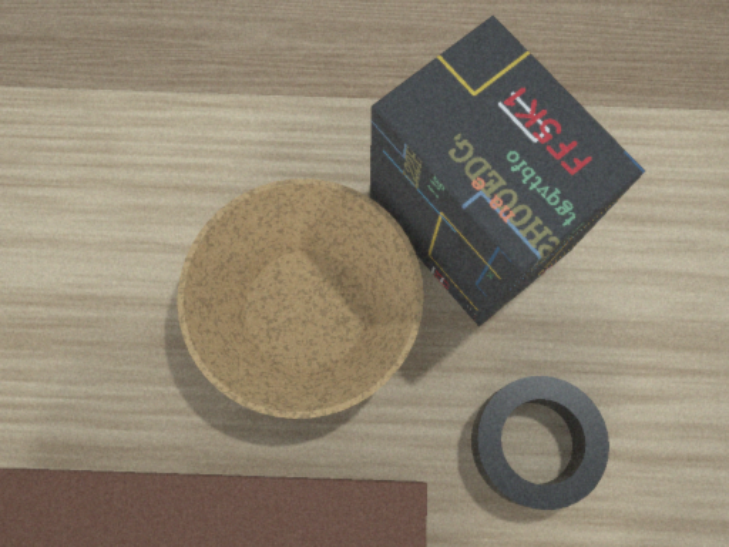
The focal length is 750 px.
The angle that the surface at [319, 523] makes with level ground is 0 deg.
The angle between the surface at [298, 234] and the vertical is 35 deg.
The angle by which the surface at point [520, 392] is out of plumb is 89 deg.
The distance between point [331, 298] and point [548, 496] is 116 mm.
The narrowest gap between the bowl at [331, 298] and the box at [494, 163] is 4 mm.
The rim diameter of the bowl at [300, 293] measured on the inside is 89 mm.
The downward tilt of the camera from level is 75 deg.
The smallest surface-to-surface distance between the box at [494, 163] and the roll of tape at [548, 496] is 27 mm.
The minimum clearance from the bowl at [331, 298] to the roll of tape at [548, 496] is 37 mm.
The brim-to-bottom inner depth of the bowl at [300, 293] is 28 mm.
